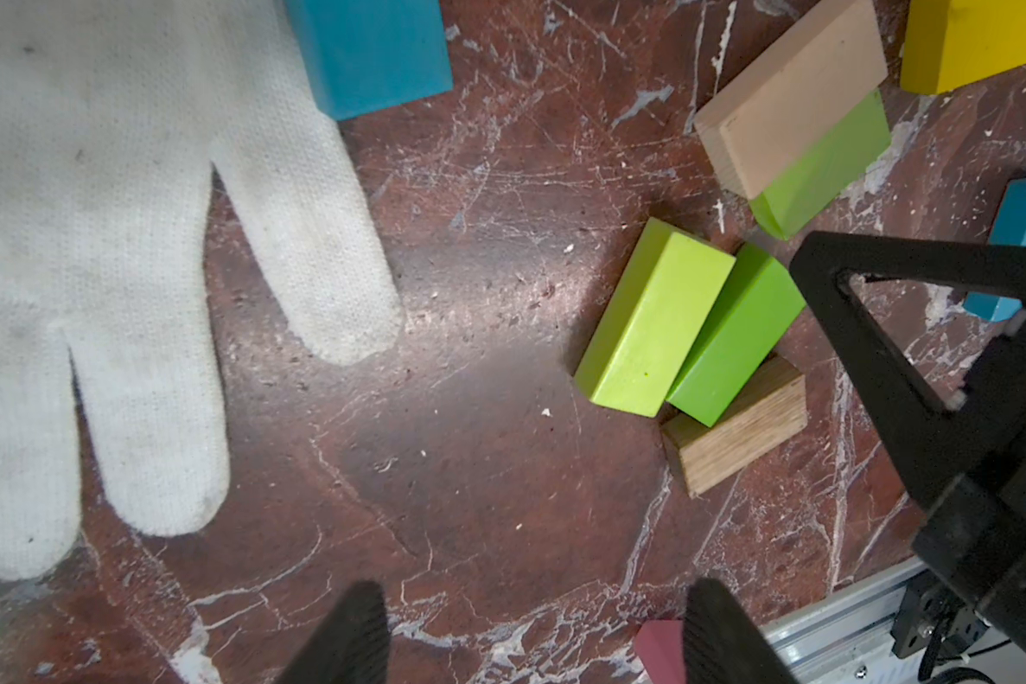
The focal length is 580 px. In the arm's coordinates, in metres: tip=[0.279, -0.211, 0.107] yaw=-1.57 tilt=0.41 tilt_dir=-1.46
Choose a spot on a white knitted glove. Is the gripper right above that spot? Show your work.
White knitted glove: at (0, 36)
Spot straight below the gripper: (411, 333)
Offset right in the picture ≈ -0.072 m
Offset up in the picture ≈ 0.081 m
Picture right, in the arm's axes = (cos(yaw), sin(yaw)) = (cos(-1.57), sin(-1.57)) = (0.001, -1.000)
Picture up, in the arm's axes = (-sin(yaw), cos(yaw)) = (1.000, 0.001)
Move = offset right × picture right + offset up × picture up = -0.072 × (0.001, -1.000) + 0.081 × (1.000, 0.001) = (0.081, 0.072) m
Target = tip + move = (0.279, -0.211) + (0.081, 0.072) = (0.360, -0.139) m
Length of the move = √(0.081² + 0.072²) = 0.108 m
Lined up (within 0.02 m)? 0.108 ≥ 0.02, so no
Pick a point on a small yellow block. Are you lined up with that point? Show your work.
Small yellow block: at (985, 22)
Spot straight below the gripper: (411, 333)
Offset right in the picture ≈ 0.196 m
Offset up in the picture ≈ 0.079 m
Picture right, in the arm's axes = (cos(yaw), sin(yaw)) = (cos(-1.57), sin(-1.57)) = (0.001, -1.000)
Picture up, in the arm's axes = (-sin(yaw), cos(yaw)) = (1.000, 0.001)
Move = offset right × picture right + offset up × picture up = 0.196 × (0.001, -1.000) + 0.079 × (1.000, 0.001) = (0.079, -0.196) m
Target = tip + move = (0.279, -0.211) + (0.079, -0.196) = (0.358, -0.407) m
Length of the move = √(0.079² + (-0.196)²) = 0.211 m
Lined up (within 0.02 m)? 0.211 ≥ 0.02, so no
